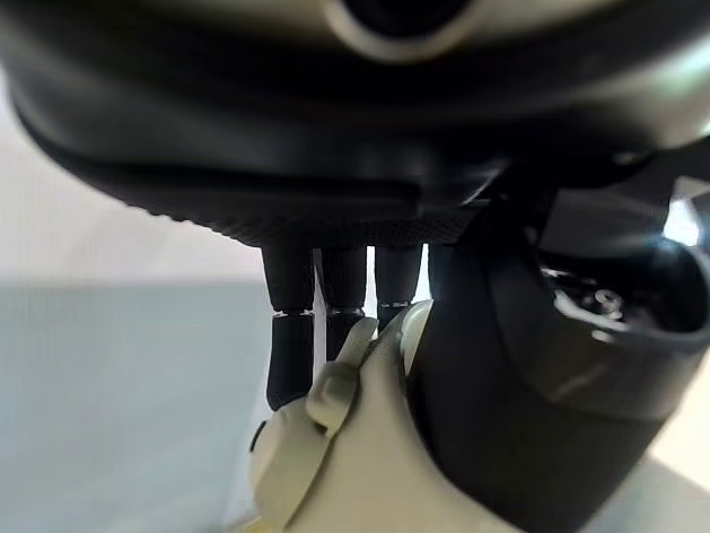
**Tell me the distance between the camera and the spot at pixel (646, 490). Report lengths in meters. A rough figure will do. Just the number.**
0.16

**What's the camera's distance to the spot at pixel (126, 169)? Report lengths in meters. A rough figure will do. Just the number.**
0.06

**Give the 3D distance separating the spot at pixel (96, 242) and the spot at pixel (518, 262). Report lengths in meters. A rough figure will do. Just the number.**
0.24

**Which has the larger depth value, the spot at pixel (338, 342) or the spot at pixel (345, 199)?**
spot at pixel (338, 342)

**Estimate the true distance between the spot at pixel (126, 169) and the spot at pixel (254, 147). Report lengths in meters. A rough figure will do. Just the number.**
0.02

